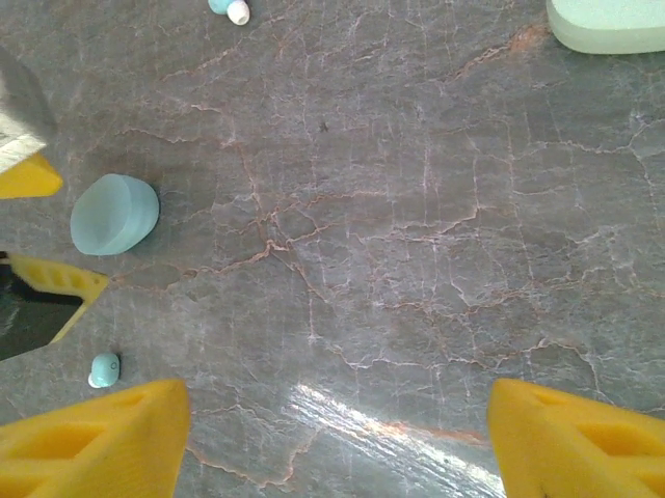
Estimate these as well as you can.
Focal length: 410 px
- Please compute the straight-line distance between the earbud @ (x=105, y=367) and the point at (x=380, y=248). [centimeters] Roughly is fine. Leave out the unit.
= 20
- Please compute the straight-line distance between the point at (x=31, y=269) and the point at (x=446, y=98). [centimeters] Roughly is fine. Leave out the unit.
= 19
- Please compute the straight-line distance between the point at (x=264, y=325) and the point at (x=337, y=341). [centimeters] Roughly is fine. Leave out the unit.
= 4
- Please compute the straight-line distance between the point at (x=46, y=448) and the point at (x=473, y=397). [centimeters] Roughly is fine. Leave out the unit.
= 15
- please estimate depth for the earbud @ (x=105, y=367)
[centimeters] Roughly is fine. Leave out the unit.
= 26
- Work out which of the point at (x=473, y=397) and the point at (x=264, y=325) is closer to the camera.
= point at (x=473, y=397)
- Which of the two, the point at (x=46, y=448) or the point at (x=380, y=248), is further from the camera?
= point at (x=380, y=248)
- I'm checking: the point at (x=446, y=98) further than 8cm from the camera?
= yep
